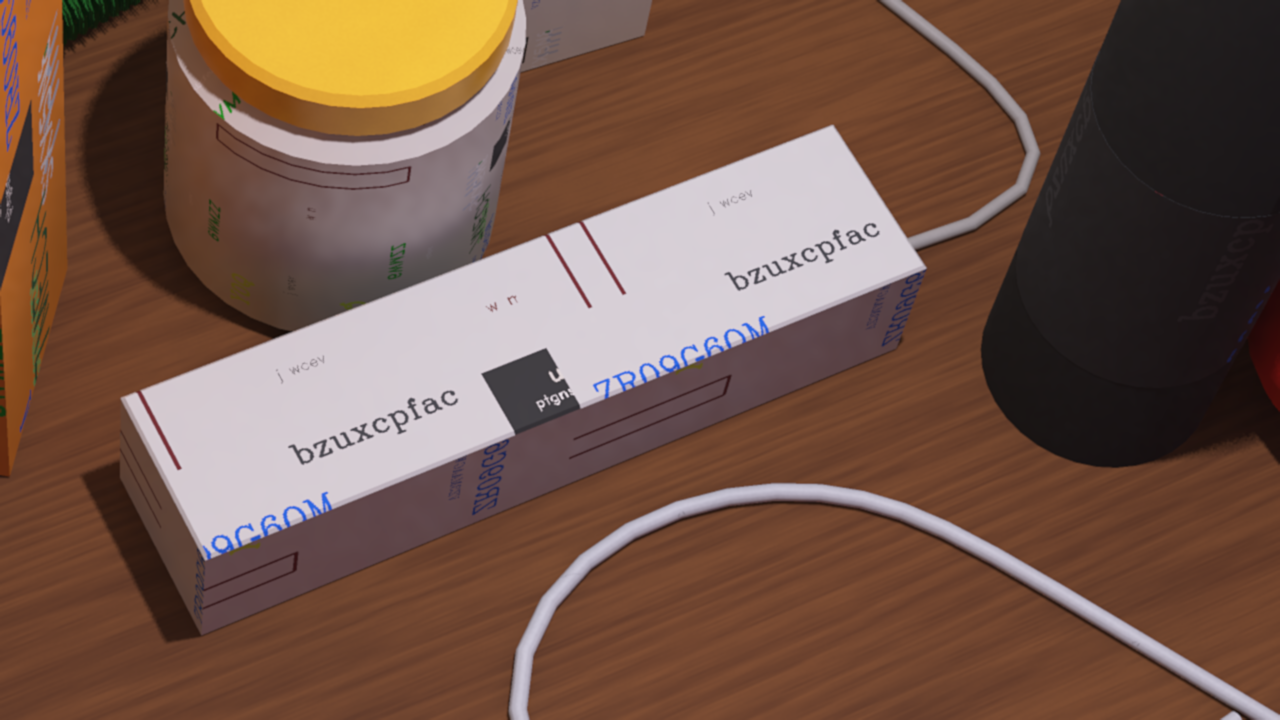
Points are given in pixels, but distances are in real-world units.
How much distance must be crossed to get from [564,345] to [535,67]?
114 millimetres

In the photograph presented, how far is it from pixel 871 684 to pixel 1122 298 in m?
0.110

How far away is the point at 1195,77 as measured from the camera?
0.731 meters

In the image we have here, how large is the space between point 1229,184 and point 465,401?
0.182m

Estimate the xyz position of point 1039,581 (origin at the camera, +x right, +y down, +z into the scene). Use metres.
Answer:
(0.097, 0.054, 0.832)

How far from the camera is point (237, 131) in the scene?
776mm

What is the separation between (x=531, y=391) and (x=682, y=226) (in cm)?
6.1

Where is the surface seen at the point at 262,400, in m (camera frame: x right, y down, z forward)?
(-0.087, 0.009, 0.788)

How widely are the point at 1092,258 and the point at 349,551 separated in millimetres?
186

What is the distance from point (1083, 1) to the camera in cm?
93.0

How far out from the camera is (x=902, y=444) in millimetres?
851

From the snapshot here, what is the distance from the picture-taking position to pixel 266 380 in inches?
31.15

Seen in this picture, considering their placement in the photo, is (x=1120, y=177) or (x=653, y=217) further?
(x=653, y=217)

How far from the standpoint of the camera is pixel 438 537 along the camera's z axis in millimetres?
821

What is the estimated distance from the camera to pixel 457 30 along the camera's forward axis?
30.42 inches

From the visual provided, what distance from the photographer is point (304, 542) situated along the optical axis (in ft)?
2.574

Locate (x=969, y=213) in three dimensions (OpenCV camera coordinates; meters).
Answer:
(0.086, -0.038, 0.890)

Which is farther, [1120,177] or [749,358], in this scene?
[749,358]

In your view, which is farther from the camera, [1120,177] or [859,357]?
[859,357]

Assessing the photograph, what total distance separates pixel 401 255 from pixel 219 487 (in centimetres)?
7.6

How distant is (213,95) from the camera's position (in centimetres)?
77.7
